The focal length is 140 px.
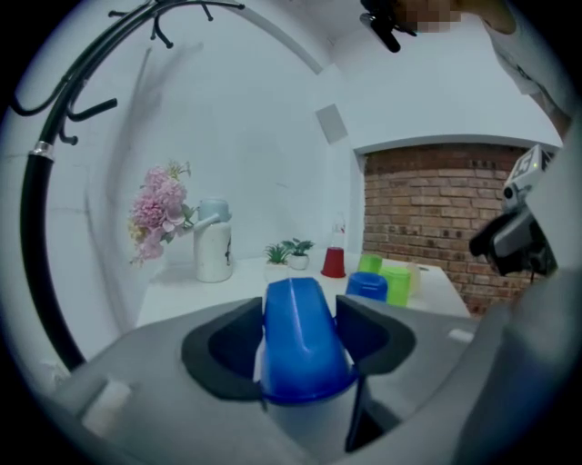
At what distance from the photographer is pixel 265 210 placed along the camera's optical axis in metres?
0.52

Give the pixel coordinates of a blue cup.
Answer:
[301,350]

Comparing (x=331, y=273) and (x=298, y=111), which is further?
(x=298, y=111)

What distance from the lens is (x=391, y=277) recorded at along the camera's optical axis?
0.17 m

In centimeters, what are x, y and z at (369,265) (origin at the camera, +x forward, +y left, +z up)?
(26.7, -15.7, -7.3)

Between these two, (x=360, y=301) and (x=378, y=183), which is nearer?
(x=360, y=301)

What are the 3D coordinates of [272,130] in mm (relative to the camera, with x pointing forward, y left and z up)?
(510, 100, 437)

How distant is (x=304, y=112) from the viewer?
63.6 centimetres

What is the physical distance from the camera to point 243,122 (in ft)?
1.36

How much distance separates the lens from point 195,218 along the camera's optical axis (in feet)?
1.13

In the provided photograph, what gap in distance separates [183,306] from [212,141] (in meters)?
0.46

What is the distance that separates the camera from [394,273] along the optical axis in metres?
0.17

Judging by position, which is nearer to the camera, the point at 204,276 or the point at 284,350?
the point at 284,350

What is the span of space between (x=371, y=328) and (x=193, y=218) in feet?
1.47

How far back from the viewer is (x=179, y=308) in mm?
153

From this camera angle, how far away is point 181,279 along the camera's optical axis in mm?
241

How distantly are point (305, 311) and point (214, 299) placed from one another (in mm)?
195

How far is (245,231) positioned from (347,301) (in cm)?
44.7
